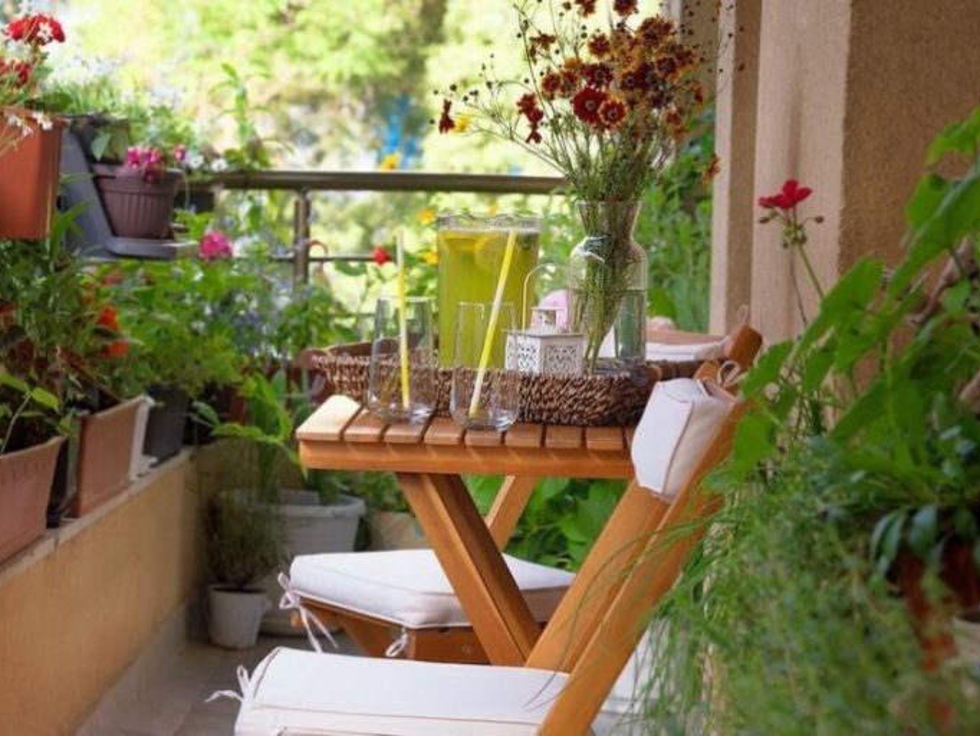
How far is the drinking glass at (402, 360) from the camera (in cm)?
262.3
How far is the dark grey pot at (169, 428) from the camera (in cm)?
432.8
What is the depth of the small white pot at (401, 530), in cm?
480.1
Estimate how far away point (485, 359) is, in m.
2.533
